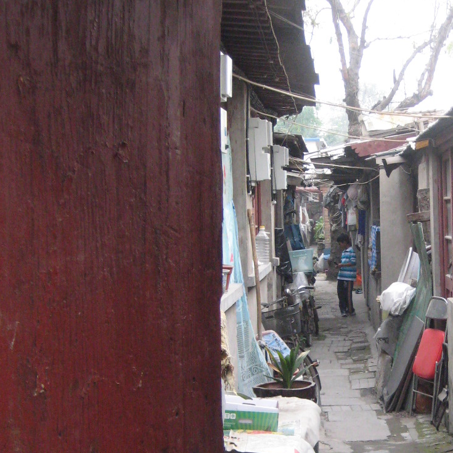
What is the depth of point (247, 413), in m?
5.547
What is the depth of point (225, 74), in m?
5.439
